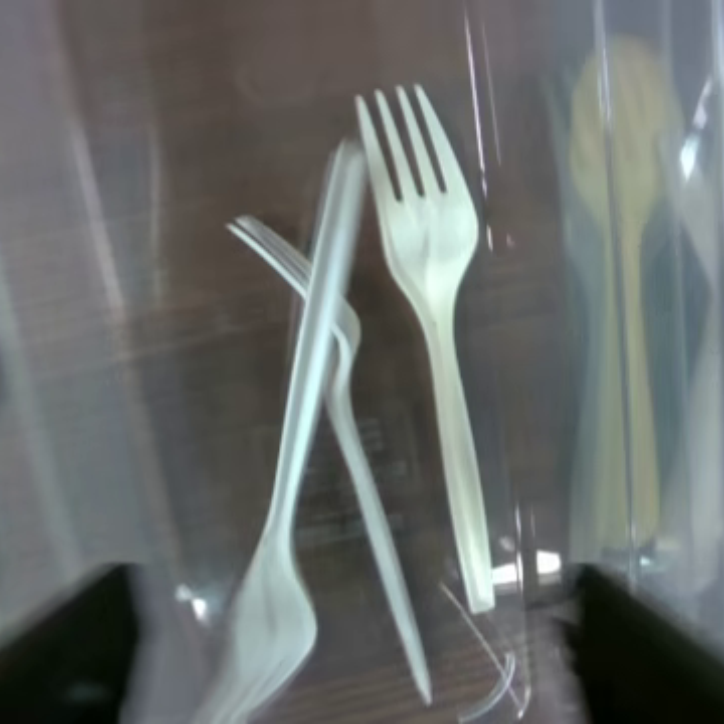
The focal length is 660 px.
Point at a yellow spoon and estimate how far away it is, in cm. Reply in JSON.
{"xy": [644, 99], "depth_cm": 18.8}
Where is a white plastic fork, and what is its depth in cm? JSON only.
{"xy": [429, 222], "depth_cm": 18.9}
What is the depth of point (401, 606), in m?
0.216
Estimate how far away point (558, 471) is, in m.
0.211
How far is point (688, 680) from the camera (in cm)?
6.2
